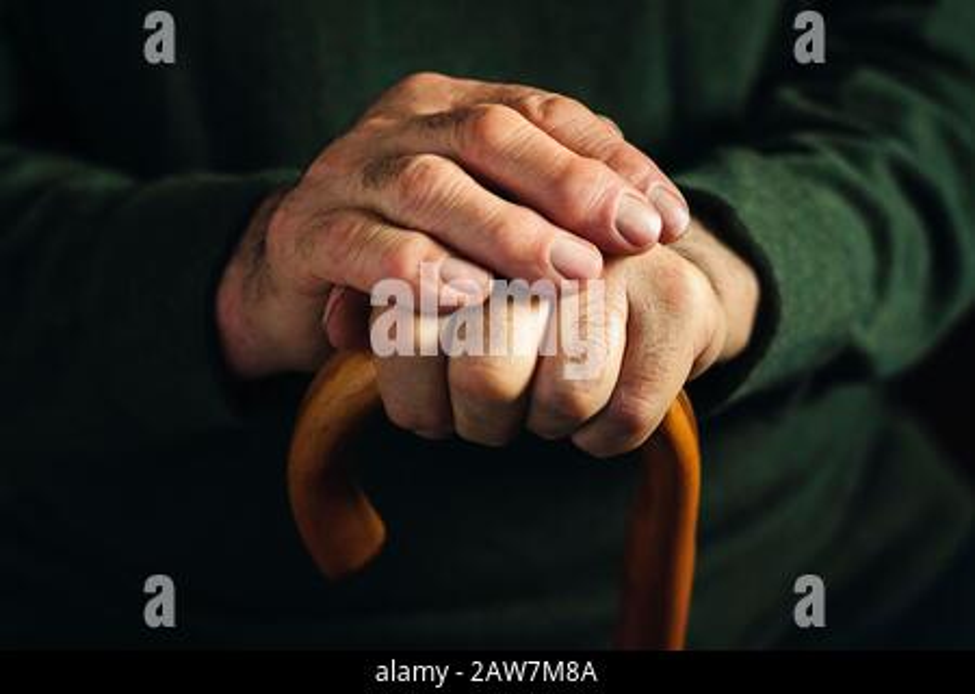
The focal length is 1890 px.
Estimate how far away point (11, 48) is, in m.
0.620
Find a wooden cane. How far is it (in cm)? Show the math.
Pixel: (362, 525)
Edge pixels: (289, 456), (692, 547)
Span in the image = √((692 − 289)² + (547 − 456)²) = 413 px
True span ≈ 11.3 cm
Distance = focal length × true span ÷ span in the image = 1890 × 11.3 ÷ 413 = 51.7 cm
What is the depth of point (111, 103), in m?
0.615
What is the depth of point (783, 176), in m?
0.587
